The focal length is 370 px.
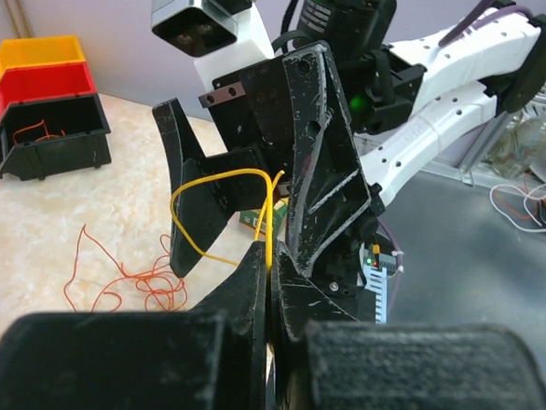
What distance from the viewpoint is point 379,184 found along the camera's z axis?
481 mm

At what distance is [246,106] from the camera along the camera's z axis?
0.255 m

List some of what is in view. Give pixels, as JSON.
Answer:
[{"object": "orange wire", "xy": [39, 130]}, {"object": "thin yellow wire", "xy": [268, 224]}]

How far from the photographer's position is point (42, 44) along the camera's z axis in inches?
30.10

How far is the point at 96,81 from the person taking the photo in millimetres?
862

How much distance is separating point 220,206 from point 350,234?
276 millimetres

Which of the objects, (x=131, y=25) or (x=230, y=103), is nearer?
(x=230, y=103)

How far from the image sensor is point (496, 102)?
46.0cm

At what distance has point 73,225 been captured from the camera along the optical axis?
1.832 ft

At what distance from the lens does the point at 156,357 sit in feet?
0.104

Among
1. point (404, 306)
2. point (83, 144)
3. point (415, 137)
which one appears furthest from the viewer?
point (83, 144)

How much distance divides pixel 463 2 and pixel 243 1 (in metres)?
0.519

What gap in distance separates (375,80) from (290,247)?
0.193 meters

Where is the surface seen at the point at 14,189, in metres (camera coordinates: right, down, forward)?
(-0.425, -0.025, 0.586)

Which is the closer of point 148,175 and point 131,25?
point 148,175

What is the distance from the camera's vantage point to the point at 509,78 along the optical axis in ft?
1.439

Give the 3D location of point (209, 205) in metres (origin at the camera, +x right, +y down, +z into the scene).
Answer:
(-0.047, 0.000, 0.268)
